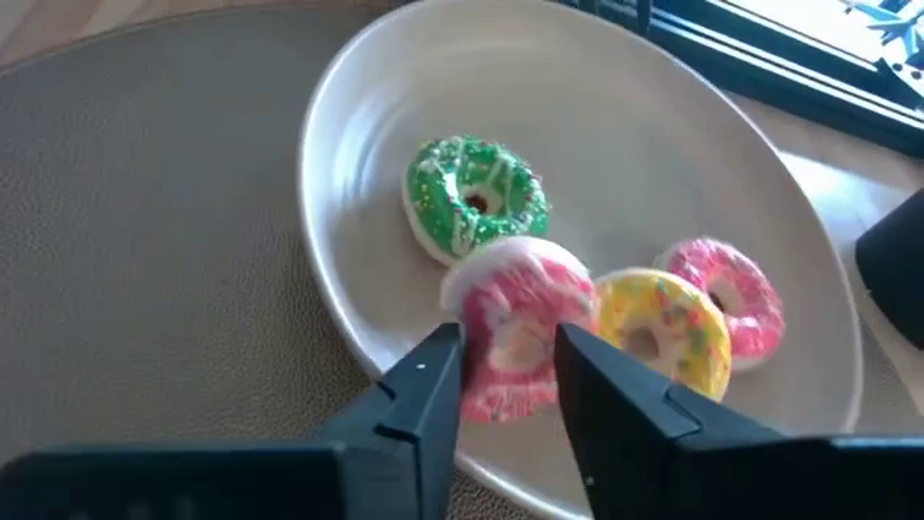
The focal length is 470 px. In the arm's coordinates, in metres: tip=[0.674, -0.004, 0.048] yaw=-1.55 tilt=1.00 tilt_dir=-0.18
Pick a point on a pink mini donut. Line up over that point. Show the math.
Pink mini donut: at (516, 325)
Where the gripper would land: (513, 341)
Offset right in the image ≈ 0.000 m
Offset up in the image ≈ 0.004 m
Image right, in the arm's axes = (cos(yaw), sin(yaw)) = (cos(-1.55), sin(-1.55)) = (0.021, -1.000)
Image up, in the arm's axes = (-sin(yaw), cos(yaw)) = (1.000, 0.021)
Move = offset right × image right + offset up × image up = 0.000 × (0.021, -1.000) + 0.004 × (1.000, 0.021) = (0.004, 0.000) m
Target = tip + move = (0.674, -0.004) + (0.004, 0.000) = (0.678, -0.004) m
Distance to move = √(0.004² + 0.000²) = 0.004 m
Already lined up (within 0.02 m)? 0.004 < 0.02, so yes
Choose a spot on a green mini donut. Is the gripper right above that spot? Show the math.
Green mini donut: at (477, 195)
Where the gripper would land: (513, 341)
Offset right in the image ≈ -0.002 m
Offset up in the image ≈ 0.063 m
Image right, in the arm's axes = (cos(yaw), sin(yaw)) = (cos(-1.55), sin(-1.55)) = (0.021, -1.000)
Image up, in the arm's axes = (-sin(yaw), cos(yaw)) = (1.000, 0.021)
Move = offset right × image right + offset up × image up = -0.002 × (0.021, -1.000) + 0.063 × (1.000, 0.021) = (0.063, 0.003) m
Target = tip + move = (0.674, -0.004) + (0.063, 0.003) = (0.737, -0.001) m
Distance to move = √(0.063² + 0.003²) = 0.063 m
Lined up (within 0.02 m)? 0.063 ≥ 0.02, so no
